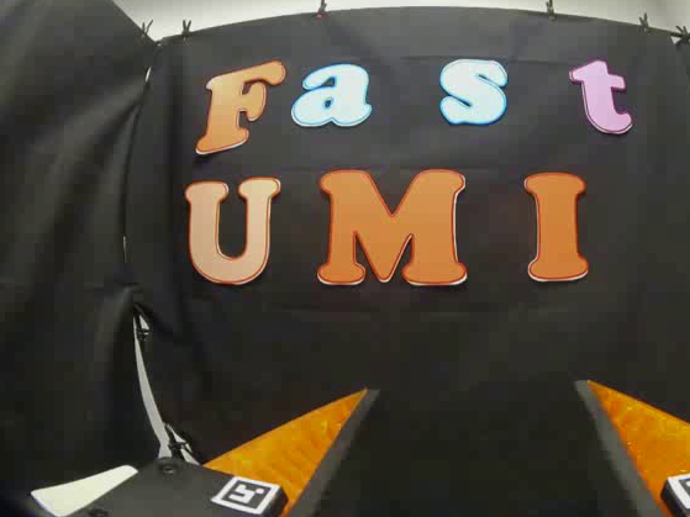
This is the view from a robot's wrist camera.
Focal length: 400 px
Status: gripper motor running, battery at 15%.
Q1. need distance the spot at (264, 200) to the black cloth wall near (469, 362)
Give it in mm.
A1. around 770 mm

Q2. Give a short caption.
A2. Colorful cutout letters on black cloth

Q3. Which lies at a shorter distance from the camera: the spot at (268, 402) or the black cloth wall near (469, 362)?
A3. the black cloth wall near (469, 362)

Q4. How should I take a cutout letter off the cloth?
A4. Grip it gently by an edge and peel it away slowly so it doesn't bend or tear.

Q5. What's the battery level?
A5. The battery is at 15%.

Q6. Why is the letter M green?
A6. The M isn't green; it's orange-brown.

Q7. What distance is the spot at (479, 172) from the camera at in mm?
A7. around 1019 mm

